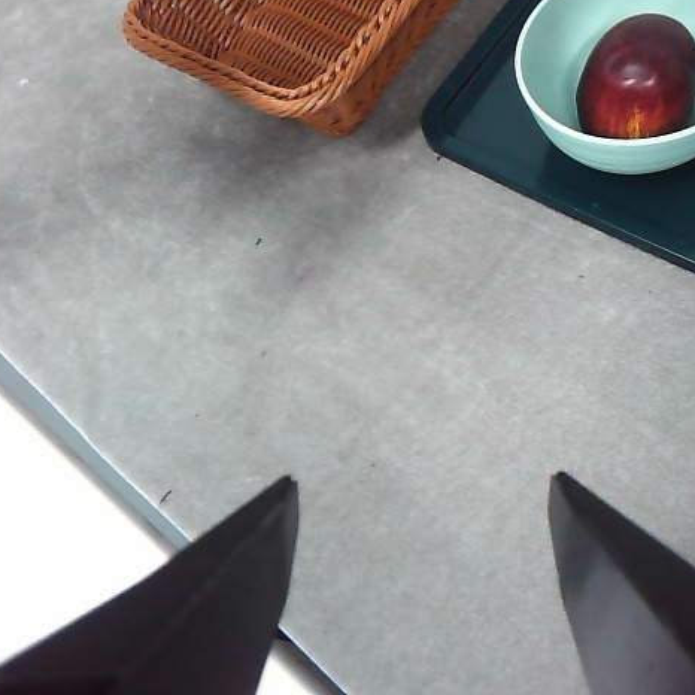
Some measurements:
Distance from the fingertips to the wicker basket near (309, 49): 416 mm.
